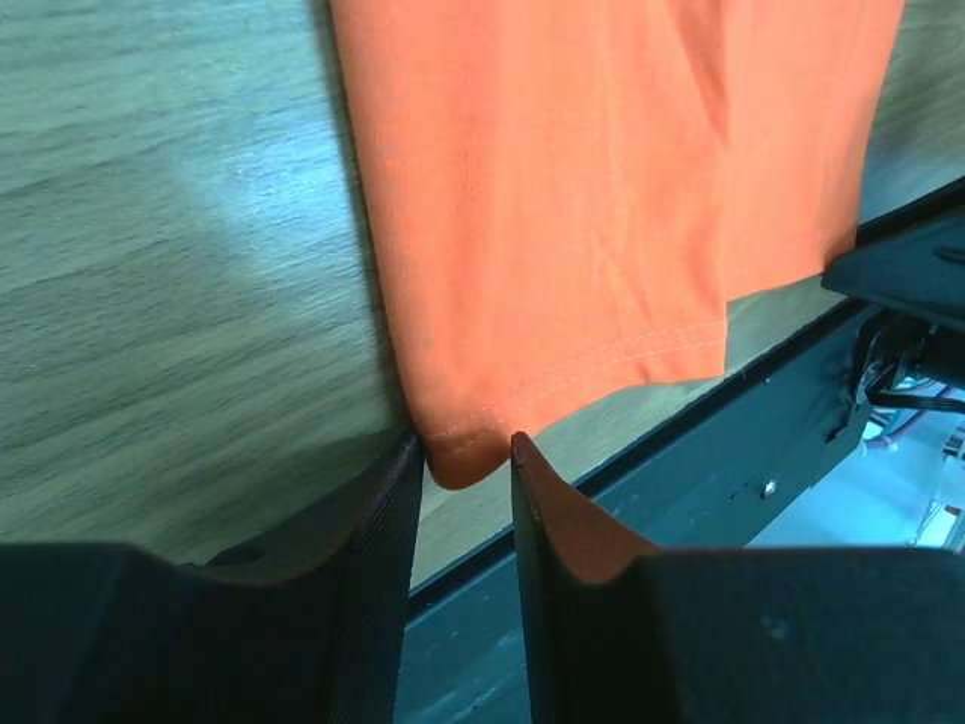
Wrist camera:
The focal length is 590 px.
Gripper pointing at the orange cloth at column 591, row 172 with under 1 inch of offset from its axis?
no
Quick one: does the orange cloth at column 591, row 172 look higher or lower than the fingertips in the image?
higher
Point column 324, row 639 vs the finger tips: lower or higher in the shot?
lower
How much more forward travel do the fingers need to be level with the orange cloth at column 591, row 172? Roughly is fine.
about 0.05 meters
